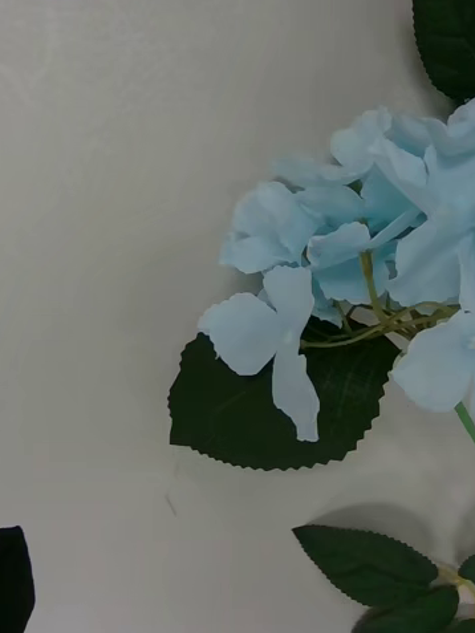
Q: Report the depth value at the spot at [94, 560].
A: That's 10.3 in.
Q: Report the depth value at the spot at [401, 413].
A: That's 10.5 in.
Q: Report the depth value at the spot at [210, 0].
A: That's 8.7 in.
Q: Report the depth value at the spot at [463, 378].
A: That's 6.3 in.
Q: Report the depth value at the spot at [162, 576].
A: That's 10.6 in.
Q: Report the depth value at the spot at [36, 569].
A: That's 10.2 in.
